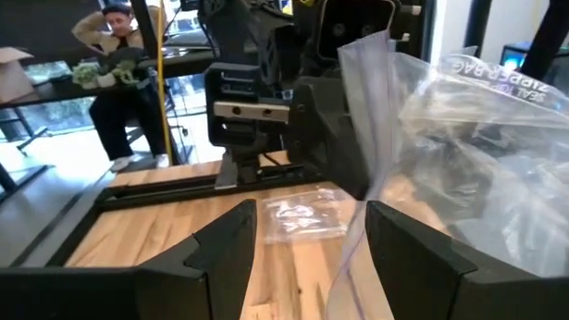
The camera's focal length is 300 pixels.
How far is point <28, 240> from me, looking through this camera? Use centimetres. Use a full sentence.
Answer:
The distance from the camera to point <28, 240> is 197.6 cm.
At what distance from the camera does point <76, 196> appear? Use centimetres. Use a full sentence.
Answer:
Point <76, 196> appears at a camera distance of 241.5 cm.
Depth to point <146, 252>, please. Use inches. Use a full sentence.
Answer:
Seen from the camera, point <146, 252> lies at a depth of 23.1 in.
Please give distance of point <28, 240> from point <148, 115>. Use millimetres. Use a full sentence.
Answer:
A string stretched from point <28, 240> to point <148, 115> would measure 1149 mm.
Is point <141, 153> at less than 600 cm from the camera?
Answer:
Yes
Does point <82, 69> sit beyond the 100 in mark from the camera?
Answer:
No
